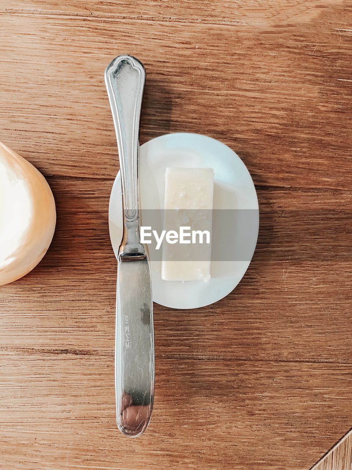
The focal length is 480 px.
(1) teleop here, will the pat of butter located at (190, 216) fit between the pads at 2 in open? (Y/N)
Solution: Y
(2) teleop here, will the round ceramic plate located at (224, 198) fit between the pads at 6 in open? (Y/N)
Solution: Y
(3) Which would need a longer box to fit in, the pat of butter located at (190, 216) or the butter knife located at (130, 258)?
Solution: butter knife
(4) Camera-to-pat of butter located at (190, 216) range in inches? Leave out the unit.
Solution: 8.7
